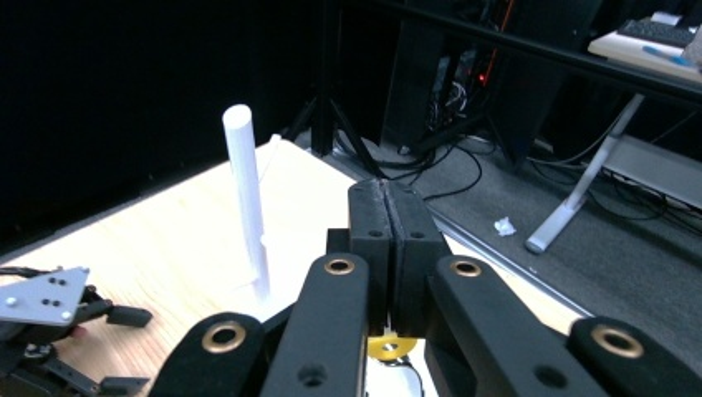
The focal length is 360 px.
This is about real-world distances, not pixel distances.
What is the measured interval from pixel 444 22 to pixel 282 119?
2.548 ft

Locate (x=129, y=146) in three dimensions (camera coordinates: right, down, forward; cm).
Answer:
(-66.7, -15.7, 108.3)

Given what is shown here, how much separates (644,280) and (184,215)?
5.186 feet

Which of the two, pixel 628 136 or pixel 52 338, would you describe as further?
pixel 628 136

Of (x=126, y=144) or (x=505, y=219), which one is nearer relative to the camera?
(x=126, y=144)

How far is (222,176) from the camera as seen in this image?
0.61m

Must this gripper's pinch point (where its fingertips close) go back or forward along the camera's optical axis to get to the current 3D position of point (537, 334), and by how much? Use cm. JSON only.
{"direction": "back", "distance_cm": 5.7}

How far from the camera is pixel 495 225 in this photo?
1486mm

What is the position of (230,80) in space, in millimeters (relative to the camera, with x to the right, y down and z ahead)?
(-414, -410, 1246)

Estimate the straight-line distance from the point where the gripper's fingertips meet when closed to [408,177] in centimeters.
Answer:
161.4

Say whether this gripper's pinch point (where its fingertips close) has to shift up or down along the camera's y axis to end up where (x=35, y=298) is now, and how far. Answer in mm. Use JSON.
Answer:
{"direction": "down", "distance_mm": 69}

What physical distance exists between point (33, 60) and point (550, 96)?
1.53m

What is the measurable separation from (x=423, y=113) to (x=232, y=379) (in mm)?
1634

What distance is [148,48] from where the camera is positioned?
3.291 ft

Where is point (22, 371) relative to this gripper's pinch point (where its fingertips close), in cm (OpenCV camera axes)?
(-23.3, 11.2, 13.3)

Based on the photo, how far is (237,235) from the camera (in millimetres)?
509

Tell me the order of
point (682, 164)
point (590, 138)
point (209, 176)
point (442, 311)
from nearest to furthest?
point (442, 311)
point (209, 176)
point (682, 164)
point (590, 138)

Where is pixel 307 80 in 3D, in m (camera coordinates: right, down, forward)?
(-0.185, -0.505, 1.537)

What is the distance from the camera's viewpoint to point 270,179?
1.990 feet

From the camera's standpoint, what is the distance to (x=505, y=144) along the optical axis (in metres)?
1.68

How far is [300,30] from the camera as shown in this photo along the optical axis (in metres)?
1.39

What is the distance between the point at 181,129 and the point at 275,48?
1.503 feet

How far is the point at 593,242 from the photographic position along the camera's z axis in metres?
1.45

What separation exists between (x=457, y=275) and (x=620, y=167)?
1677 mm

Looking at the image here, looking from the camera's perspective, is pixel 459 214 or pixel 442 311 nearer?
pixel 442 311

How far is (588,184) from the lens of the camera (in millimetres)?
1450

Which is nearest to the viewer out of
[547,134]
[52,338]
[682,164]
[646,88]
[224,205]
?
[52,338]
